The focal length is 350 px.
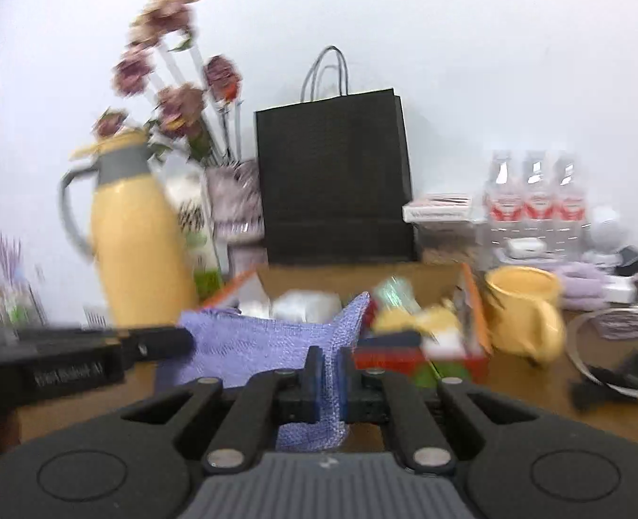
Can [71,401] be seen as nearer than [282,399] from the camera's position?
No

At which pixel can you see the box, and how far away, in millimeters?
(478,318), 317 millimeters

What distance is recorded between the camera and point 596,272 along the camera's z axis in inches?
16.03

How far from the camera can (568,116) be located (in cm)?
46.3

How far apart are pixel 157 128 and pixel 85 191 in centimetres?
59.8

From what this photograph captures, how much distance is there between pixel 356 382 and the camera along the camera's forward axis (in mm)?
96

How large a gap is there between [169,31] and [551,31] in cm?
62.0

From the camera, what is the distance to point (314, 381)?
9.6 centimetres

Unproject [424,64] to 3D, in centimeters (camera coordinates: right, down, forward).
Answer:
(18.1, -34.3, 53.2)

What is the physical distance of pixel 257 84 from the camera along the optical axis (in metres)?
0.650

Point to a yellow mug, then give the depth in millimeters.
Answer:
[526,312], 334 millimeters

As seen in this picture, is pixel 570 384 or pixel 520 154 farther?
pixel 520 154

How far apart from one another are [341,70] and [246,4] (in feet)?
0.901

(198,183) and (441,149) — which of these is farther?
(198,183)

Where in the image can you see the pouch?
(257, 341)

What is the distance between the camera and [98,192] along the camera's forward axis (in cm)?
40.1

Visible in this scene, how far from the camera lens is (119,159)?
15.70 inches

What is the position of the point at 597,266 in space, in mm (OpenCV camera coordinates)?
(482, 7, 472)

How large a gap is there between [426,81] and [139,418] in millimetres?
630

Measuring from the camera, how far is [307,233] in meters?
0.599
